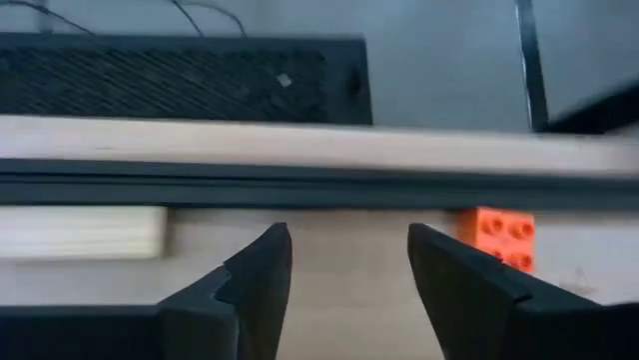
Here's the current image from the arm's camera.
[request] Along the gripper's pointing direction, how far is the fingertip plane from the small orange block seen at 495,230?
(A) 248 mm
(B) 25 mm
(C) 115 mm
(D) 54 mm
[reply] D
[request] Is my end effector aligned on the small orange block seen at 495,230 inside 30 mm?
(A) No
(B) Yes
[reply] A
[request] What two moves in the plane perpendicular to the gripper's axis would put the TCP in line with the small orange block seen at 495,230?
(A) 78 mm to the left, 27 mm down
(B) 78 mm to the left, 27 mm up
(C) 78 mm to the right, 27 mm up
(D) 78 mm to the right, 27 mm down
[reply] D
